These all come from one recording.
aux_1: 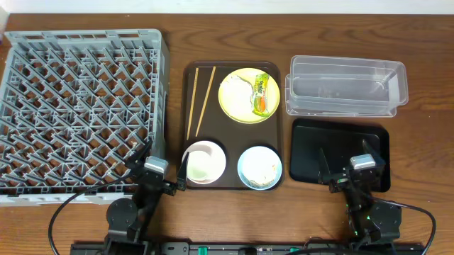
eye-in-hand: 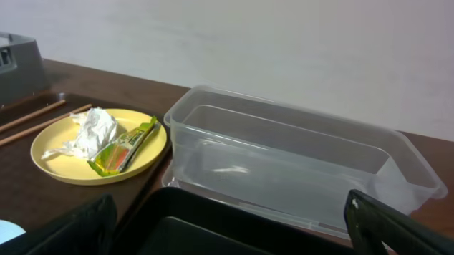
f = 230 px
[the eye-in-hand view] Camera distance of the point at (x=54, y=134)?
Roughly 35.9 cm.

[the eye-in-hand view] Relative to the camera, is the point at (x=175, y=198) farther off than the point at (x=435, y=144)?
No.

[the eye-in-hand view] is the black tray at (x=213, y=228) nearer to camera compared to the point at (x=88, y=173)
Yes.

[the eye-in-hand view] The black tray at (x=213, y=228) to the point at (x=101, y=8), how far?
Roughly 59.5 cm.

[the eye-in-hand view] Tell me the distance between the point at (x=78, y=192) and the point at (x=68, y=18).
Roughly 53.5 cm.

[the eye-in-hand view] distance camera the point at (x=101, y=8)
Roughly 57.4 cm.

